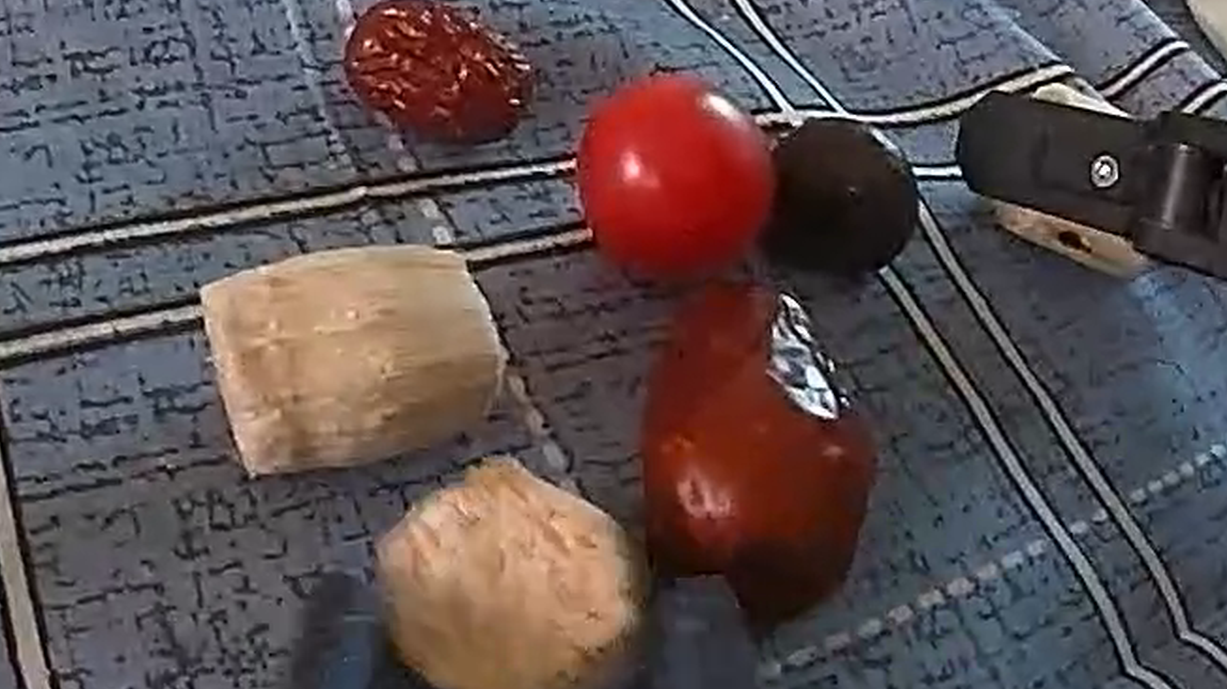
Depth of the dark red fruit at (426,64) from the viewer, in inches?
~6.9 inches
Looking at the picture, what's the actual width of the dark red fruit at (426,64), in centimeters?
~3.0 centimeters
